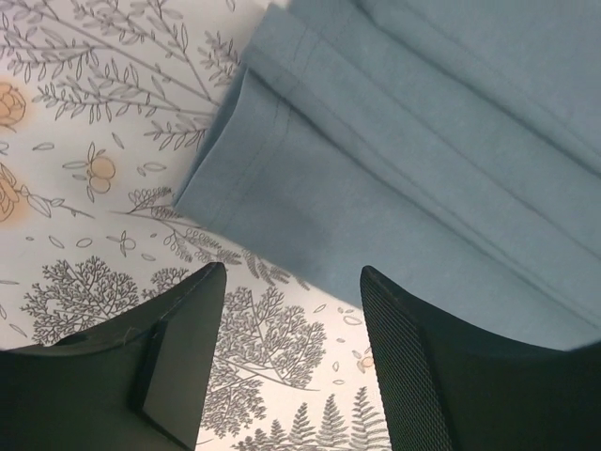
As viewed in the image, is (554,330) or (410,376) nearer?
(410,376)

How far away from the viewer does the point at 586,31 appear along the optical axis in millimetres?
167

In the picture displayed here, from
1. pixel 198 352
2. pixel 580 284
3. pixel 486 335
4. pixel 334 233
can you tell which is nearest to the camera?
pixel 486 335

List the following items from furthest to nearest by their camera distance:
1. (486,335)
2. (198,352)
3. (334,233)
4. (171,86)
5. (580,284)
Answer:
(580,284), (334,233), (171,86), (198,352), (486,335)

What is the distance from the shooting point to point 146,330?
0.081 m

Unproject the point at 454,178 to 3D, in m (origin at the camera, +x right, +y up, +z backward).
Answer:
(0.079, 0.025, -0.180)

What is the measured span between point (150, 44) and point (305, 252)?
0.373 ft

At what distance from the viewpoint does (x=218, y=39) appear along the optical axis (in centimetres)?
14.9

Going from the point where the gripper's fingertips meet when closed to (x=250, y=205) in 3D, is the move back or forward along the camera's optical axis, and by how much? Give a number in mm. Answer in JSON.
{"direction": "forward", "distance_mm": 25}

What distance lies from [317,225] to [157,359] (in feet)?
0.377

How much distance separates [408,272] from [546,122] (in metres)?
0.099

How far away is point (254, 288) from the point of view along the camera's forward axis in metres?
0.190

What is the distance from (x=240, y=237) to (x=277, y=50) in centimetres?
8.5

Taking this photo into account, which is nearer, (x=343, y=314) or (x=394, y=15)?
(x=394, y=15)

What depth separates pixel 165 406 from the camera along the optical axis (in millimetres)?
84

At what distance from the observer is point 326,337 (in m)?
0.207

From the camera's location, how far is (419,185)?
179 mm

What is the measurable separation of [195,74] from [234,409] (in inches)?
7.17

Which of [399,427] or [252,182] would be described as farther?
[252,182]

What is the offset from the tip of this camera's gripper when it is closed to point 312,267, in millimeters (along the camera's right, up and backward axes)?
(11, -2, -40)

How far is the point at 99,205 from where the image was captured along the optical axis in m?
0.165

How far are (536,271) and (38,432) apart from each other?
0.770 feet

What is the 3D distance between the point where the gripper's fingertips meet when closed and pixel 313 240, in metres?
0.039

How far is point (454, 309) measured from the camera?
0.210m

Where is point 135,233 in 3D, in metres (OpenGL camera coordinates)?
(-0.074, -0.002, -0.172)

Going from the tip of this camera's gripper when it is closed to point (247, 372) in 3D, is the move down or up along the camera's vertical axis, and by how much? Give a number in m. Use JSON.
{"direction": "down", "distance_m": 0.063}

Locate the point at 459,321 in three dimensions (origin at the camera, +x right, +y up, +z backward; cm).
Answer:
(4.1, -2.3, -8.9)
